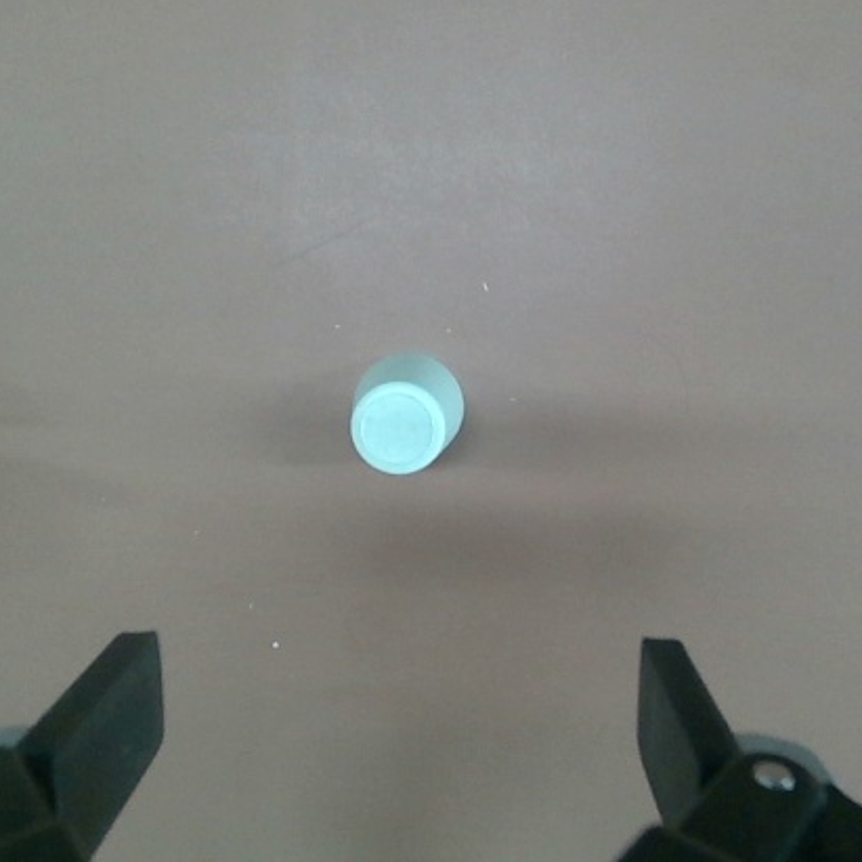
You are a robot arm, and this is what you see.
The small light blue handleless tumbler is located 13 inches from the end effector's fingertips.
